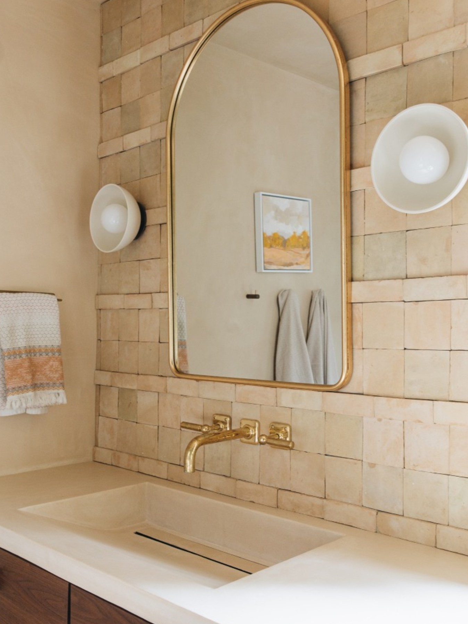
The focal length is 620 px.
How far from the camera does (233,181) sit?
5.75ft

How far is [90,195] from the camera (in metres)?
2.23

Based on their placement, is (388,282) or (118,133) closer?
(388,282)

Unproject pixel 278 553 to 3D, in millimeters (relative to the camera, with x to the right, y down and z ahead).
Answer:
(111, 603, 1541)

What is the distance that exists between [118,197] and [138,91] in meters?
0.38

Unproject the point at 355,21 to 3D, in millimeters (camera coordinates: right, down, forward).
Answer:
(302, -722, 1523)

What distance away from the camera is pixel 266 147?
1665mm

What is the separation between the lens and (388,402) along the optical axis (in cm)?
143

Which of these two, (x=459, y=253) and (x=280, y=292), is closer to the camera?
(x=459, y=253)

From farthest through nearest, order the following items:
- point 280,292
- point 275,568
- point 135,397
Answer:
point 135,397 → point 280,292 → point 275,568

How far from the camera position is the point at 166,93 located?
2.00 m

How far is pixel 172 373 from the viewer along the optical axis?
1.95m

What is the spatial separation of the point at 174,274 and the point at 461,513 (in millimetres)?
1060

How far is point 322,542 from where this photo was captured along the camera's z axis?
1471mm

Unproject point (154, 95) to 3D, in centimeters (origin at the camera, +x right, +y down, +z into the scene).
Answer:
(-26, -72, 204)

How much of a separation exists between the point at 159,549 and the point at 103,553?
1.21 ft

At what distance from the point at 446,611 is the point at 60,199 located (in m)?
1.71

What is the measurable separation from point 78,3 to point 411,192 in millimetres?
1502

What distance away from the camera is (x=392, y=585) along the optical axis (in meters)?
1.15

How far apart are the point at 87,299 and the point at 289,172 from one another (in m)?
0.96

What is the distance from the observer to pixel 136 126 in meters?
2.11

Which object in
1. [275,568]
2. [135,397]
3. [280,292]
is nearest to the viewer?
[275,568]

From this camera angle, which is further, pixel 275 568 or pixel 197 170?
pixel 197 170
